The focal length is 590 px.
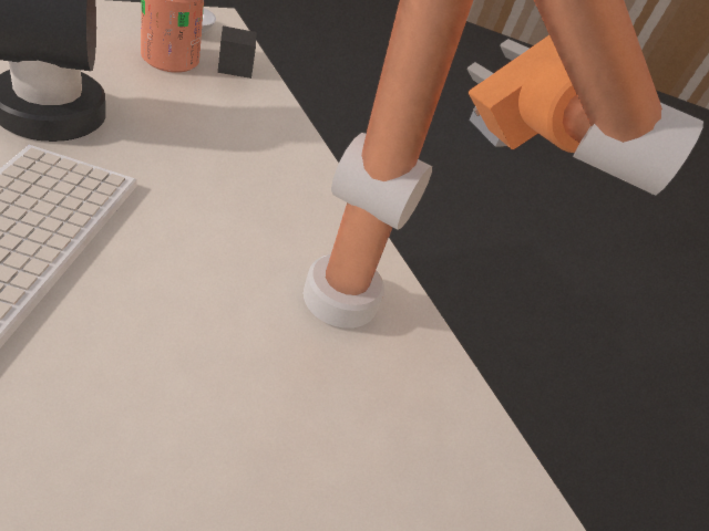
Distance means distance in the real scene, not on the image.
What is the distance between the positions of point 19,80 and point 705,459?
1.961 meters

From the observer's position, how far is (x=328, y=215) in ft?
2.391

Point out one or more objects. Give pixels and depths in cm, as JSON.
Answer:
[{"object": "block", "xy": [237, 52], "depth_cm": 89.6}]

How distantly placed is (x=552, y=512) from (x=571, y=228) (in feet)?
7.033

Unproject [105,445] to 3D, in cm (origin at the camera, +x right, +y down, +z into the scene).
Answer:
(-19.4, 14.0, 45.4)

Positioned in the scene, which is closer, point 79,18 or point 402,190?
point 402,190

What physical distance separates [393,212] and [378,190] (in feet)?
0.075

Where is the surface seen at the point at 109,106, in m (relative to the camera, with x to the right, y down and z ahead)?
(-0.328, -0.213, 0.777)

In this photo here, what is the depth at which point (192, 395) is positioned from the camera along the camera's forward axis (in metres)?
0.504

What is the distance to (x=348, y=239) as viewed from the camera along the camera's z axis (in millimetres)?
547

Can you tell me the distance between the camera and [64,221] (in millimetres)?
590

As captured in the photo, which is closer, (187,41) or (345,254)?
(345,254)

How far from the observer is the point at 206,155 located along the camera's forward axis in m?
0.754

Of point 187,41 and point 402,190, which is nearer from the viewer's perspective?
point 402,190

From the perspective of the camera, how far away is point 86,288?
55.6 centimetres

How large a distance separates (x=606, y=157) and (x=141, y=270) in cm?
43.7

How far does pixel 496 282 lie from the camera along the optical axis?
2.114 meters

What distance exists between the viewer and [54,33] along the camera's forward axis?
2.043 feet
